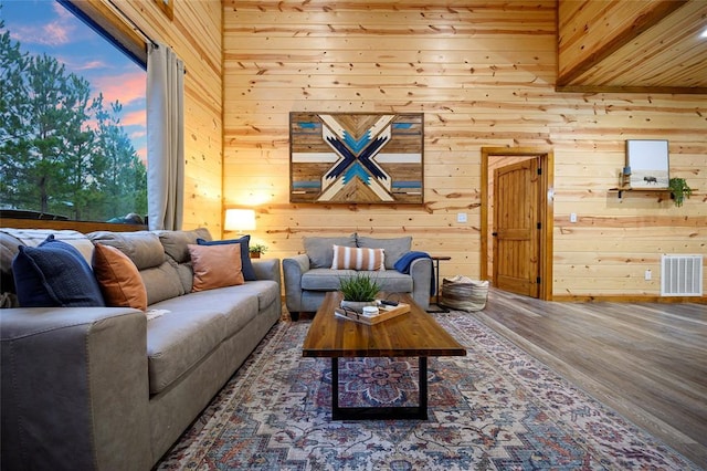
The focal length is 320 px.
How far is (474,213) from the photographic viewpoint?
425 centimetres

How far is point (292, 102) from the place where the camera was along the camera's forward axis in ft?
13.9

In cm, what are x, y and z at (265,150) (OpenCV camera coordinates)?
(-117, -113, 425)

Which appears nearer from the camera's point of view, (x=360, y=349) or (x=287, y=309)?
(x=360, y=349)

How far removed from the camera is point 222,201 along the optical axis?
4.25 meters

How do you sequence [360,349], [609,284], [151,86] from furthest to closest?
[609,284] > [151,86] > [360,349]

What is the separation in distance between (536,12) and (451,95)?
1595 millimetres

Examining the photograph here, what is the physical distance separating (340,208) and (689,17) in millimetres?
3799

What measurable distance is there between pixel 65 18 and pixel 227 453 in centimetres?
277

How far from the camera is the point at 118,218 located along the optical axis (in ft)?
8.50

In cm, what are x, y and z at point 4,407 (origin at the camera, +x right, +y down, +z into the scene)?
(-101, 50, 92)

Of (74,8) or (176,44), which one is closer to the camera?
(74,8)

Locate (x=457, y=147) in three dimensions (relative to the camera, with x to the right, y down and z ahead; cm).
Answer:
(140, -118, 426)

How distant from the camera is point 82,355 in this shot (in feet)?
2.95

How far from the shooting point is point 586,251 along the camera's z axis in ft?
13.9

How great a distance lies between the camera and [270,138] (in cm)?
425

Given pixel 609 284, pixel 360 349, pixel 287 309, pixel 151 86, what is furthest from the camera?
pixel 609 284

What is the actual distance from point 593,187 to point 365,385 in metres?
4.23

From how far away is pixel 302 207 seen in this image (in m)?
4.25

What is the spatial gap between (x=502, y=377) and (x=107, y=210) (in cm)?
306

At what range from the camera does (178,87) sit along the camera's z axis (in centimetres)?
301

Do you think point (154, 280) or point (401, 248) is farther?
point (401, 248)

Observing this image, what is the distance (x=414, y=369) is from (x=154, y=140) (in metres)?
2.78
